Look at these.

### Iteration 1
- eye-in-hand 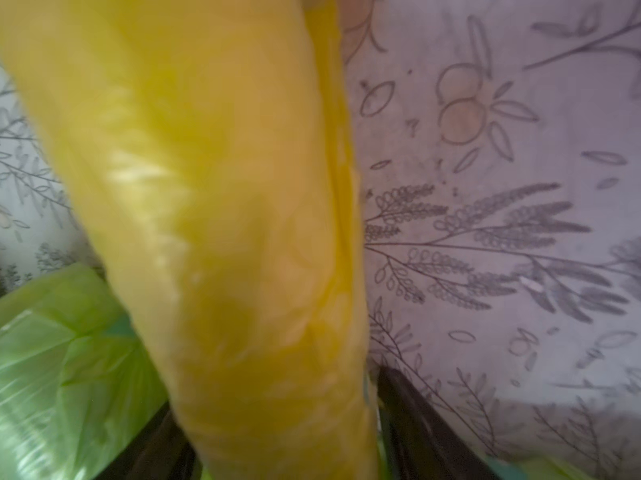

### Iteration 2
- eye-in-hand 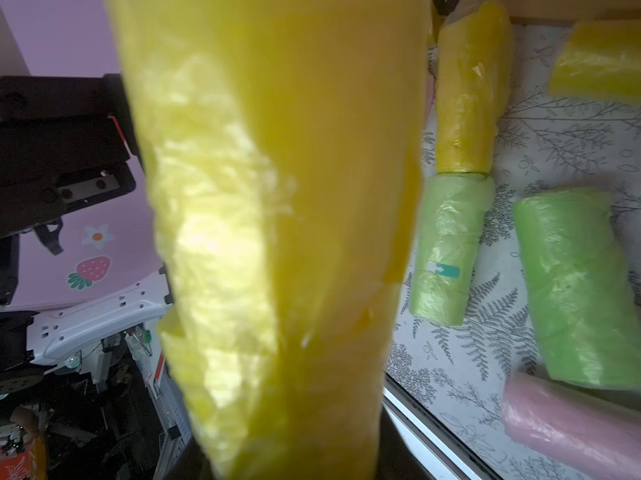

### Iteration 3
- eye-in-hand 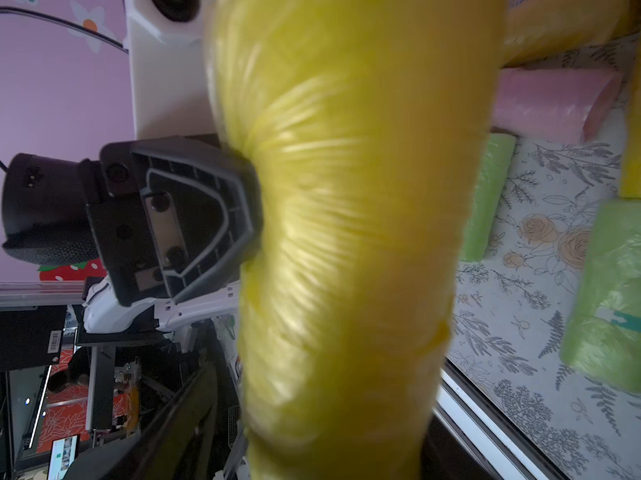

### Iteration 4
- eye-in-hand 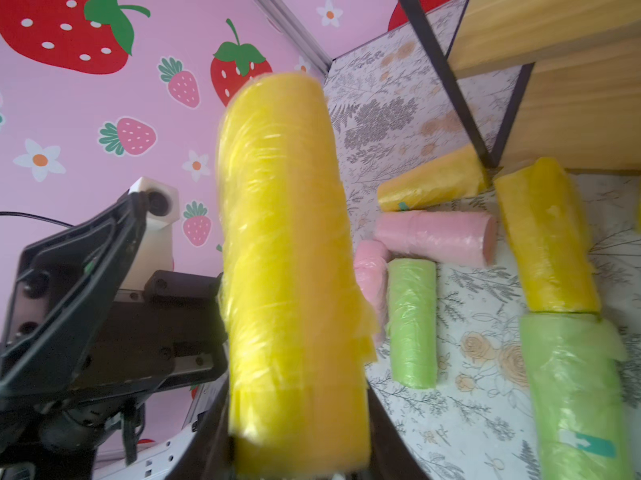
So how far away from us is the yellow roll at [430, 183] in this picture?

It's roughly 371 millimeters from the lens.

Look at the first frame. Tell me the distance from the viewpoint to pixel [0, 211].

Estimated at 91 millimeters.

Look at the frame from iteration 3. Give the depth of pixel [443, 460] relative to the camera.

It's 65 millimeters away.

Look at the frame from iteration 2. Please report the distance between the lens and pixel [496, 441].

It's 287 millimeters away.

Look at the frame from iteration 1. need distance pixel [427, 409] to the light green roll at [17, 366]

~120 millimeters

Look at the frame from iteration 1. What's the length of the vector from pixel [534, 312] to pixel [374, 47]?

They're about 84 millimeters apart.

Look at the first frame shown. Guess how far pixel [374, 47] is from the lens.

The camera is 66 millimeters from pixel [374, 47].

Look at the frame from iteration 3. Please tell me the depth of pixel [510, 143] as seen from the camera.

Depth: 314 millimeters.

